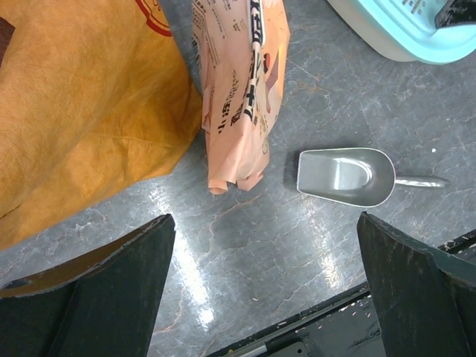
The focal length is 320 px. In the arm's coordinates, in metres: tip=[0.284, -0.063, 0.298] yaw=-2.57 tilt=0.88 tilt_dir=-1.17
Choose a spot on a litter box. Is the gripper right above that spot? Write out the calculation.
Litter box: pixel (393, 24)
Spot straight below the gripper: (224, 189)
Offset right in the image ≈ 0.187 m
Offset up in the image ≈ 0.193 m
Image right, in the arm's axes = (cos(yaw), sin(yaw)) = (cos(-2.57), sin(-2.57)) = (-0.841, -0.541)
Image up, in the arm's axes = (-sin(yaw), cos(yaw)) = (0.541, -0.841)
Move = offset right × image right + offset up × image up = 0.187 × (-0.841, -0.541) + 0.193 × (0.541, -0.841) = (-0.053, -0.263) m
Target = tip + move = (0.284, -0.063) + (-0.053, -0.263) = (0.231, -0.326) m
Distance to move = √((-0.053)² + (-0.263)²) = 0.268 m
Lined up (within 0.02 m)? 0.268 ≥ 0.02, so no
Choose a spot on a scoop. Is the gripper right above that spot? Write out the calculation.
Scoop: pixel (346, 176)
Spot straight below the gripper: (224, 189)
Offset right in the image ≈ 0.177 m
Offset up in the image ≈ 0.016 m
Image right, in the arm's axes = (cos(yaw), sin(yaw)) = (cos(-2.57), sin(-2.57)) = (-0.841, -0.541)
Image up, in the arm's axes = (-sin(yaw), cos(yaw)) = (0.541, -0.841)
Move = offset right × image right + offset up × image up = 0.177 × (-0.841, -0.541) + 0.016 × (0.541, -0.841) = (-0.140, -0.109) m
Target = tip + move = (0.284, -0.063) + (-0.140, -0.109) = (0.144, -0.172) m
Distance to move = √((-0.140)² + (-0.109)²) = 0.177 m
Lined up (within 0.02 m)? 0.177 ≥ 0.02, so no
